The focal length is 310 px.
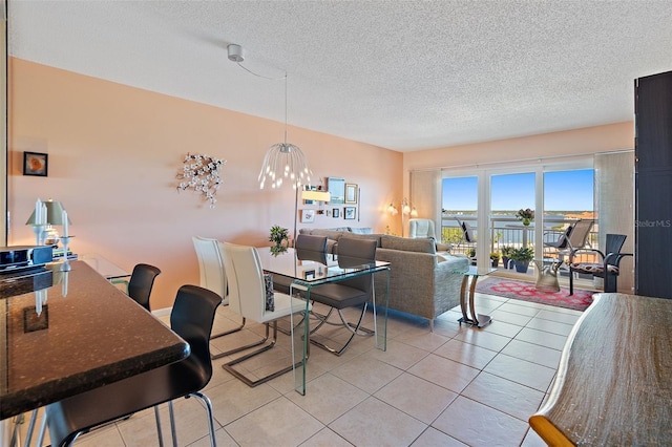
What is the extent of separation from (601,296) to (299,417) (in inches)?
67.9

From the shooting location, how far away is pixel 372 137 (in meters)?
5.95

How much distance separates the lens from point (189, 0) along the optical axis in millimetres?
2084

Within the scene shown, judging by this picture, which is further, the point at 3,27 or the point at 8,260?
the point at 3,27

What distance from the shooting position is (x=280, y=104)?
409 centimetres

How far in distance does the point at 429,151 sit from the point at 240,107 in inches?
174

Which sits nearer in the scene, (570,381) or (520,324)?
(570,381)

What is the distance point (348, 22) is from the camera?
232cm

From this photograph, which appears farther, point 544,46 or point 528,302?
point 528,302

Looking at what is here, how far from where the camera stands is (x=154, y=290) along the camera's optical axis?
3723 millimetres

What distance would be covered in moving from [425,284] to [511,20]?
235 cm

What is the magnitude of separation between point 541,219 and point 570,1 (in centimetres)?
444

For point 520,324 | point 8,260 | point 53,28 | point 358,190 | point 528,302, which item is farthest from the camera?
point 358,190

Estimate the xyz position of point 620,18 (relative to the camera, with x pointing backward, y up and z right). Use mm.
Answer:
(-2250, 1477, 2044)

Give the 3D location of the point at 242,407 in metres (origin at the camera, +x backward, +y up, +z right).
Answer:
(-2.03, -1.20, -0.61)

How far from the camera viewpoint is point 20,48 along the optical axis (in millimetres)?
2688

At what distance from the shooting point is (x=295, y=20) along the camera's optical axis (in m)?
2.29

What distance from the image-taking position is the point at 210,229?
4164 millimetres

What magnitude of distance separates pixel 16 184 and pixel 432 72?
4.07 metres

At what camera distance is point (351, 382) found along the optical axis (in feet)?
7.63

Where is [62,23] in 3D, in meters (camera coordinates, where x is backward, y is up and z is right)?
(-2.35, 1.50, -2.06)

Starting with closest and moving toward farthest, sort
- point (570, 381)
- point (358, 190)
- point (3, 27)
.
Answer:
point (570, 381) < point (3, 27) < point (358, 190)

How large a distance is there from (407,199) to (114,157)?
5722 millimetres
